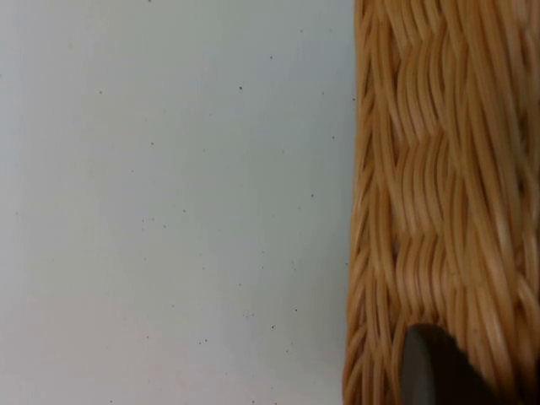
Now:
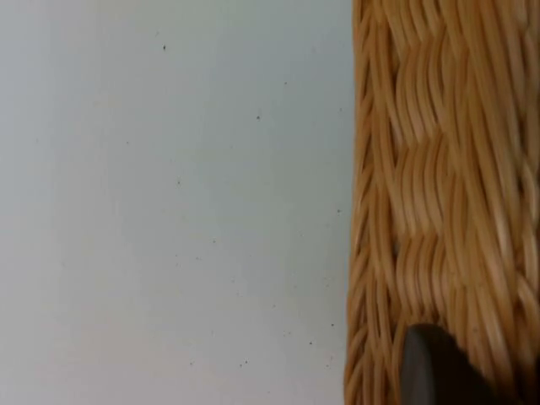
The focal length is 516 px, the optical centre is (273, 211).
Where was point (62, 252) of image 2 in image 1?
[8, 206]
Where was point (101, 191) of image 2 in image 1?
[59, 143]
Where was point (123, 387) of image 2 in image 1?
[64, 362]
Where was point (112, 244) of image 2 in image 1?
[66, 203]
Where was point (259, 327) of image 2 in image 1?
[217, 309]
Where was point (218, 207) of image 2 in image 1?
[185, 176]
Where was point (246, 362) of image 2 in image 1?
[201, 344]
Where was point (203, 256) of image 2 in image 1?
[165, 227]
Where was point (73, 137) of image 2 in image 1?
[33, 80]
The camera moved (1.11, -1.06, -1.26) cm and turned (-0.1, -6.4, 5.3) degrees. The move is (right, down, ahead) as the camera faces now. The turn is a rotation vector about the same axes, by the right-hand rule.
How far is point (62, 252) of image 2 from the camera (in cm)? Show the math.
Match in image 1: (8, 206)
Lens distortion: small
With the camera's turn undone = (8, 206) rotated by (0.1, 6.4, -5.3) degrees = (78, 226)
Shift in y = 226 - 252 = -26 px
Pixels from centre = 226 - 211 = 15 px
Depth = (focal length · move down - pixels from centre · move ahead) / shift = (516 · (-1.06) - 15 · (-1.26)) / (-26) = (-546.96 - (-18.9)) / (-26) = -528.06 / (-26) = 20.3 cm
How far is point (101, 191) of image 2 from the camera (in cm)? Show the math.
Match in image 1: (59, 143)
Lens distortion: small
With the camera's turn undone = (59, 143) rotated by (0.1, 6.4, -5.3) degrees = (119, 161)
Shift in y = 161 - 191 = -30 px
Pixels from centre = 161 - 211 = -50 px
Depth = (focal length · move down - pixels from centre · move ahead) / shift = (516 · (-1.06) - (-50) · (-1.26)) / (-30) = (-546.96 - 63) / (-30) = -609.96 / (-30) = 20.3 cm
